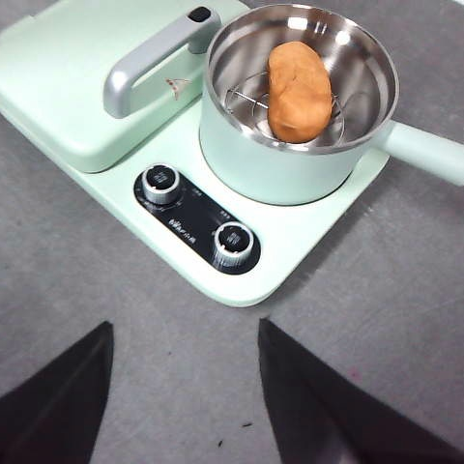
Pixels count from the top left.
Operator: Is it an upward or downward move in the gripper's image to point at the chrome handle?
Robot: Nudge it up.
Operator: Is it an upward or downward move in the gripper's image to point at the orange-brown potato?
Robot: Nudge it up.
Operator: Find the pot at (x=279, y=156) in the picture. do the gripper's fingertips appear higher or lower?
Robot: The gripper's fingertips are lower in the picture.
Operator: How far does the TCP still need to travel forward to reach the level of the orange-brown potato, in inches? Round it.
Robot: The orange-brown potato is 10 inches ahead.
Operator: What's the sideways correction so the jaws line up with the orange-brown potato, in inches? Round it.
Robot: About 4 inches to the right, I think.
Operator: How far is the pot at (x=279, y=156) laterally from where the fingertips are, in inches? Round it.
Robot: That's 3 inches to the right.
